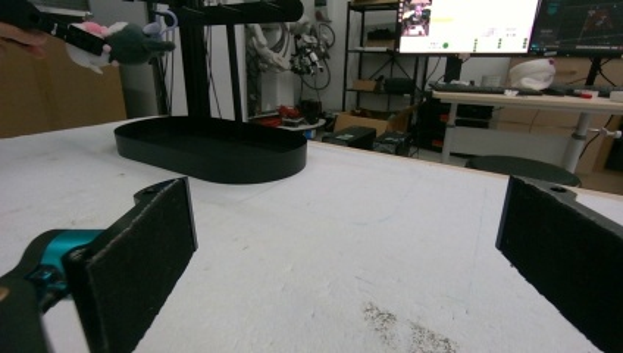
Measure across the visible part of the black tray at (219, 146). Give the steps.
True size ≈ 25.4 cm
Edge pixels: (115, 136), (305, 163)
Size in pixels = sqrt((305 - 115)^2 + (163 - 136)^2) = 192 px
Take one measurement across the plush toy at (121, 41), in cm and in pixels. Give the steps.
True size ≈ 5.6 cm
Edge pixels: (121, 22), (121, 63)
Size in pixels = 63 - 22 = 41 px
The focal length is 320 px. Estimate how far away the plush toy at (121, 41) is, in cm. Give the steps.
Depth = focal length * true size / size in pixels = 320 * 5.6 / 41 = 43.7 cm
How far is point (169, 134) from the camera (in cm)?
53.7
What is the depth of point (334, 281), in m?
0.204
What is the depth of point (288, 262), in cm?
22.1
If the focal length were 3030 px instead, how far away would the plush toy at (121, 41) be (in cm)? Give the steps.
Depth = focal length * true size / size in pixels = 3030 * 5.6 / 41 = 413.9 cm
